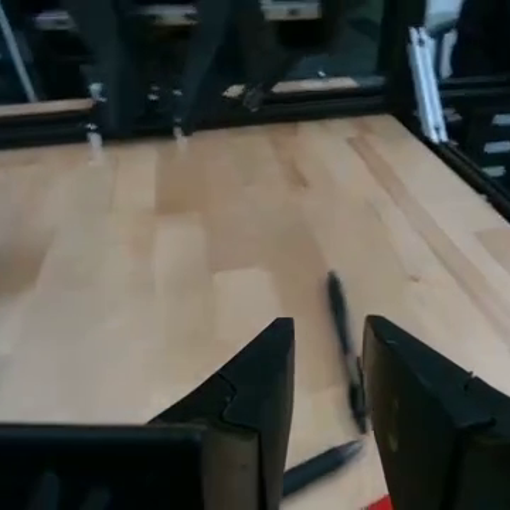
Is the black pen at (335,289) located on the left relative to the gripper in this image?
no
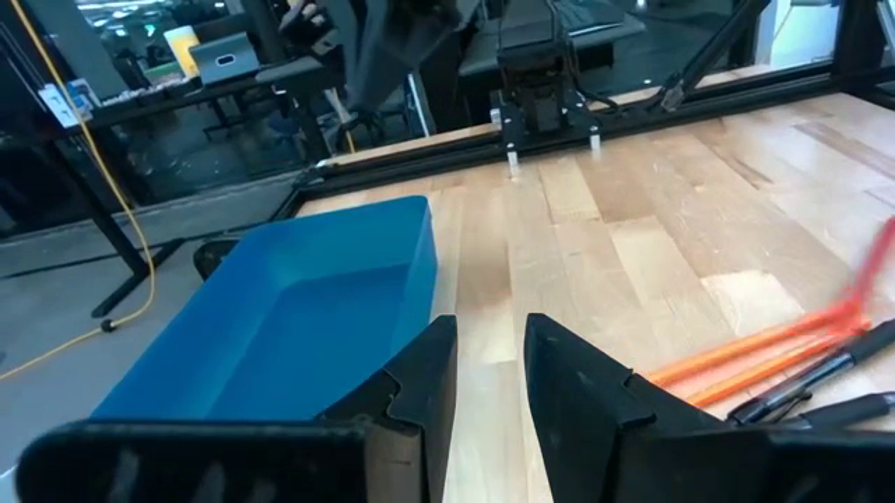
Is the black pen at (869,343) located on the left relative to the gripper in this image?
no
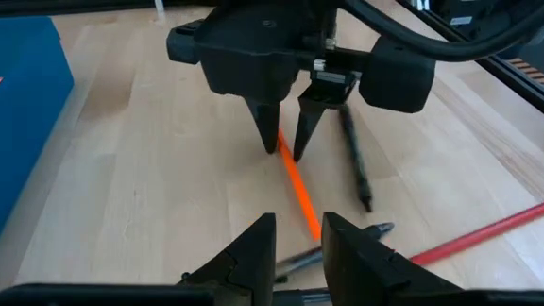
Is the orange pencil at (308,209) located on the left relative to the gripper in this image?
no
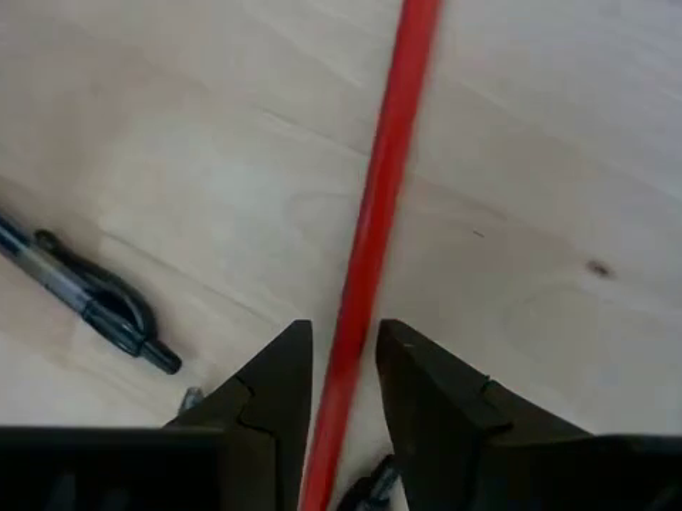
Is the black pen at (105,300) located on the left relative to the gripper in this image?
yes
